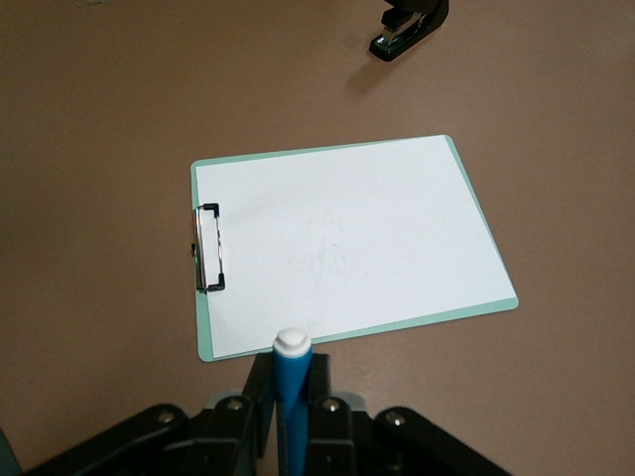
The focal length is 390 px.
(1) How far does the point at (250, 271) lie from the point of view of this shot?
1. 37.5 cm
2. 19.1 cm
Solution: 1. 37.5 cm
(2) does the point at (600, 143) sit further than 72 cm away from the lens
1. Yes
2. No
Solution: 2. No
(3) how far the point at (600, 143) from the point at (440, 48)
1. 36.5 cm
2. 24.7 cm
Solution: 2. 24.7 cm
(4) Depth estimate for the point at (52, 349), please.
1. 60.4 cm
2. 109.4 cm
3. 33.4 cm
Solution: 3. 33.4 cm
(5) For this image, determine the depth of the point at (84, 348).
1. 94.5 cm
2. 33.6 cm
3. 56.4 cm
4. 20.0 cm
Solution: 2. 33.6 cm
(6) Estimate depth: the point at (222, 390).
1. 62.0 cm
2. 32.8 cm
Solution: 2. 32.8 cm
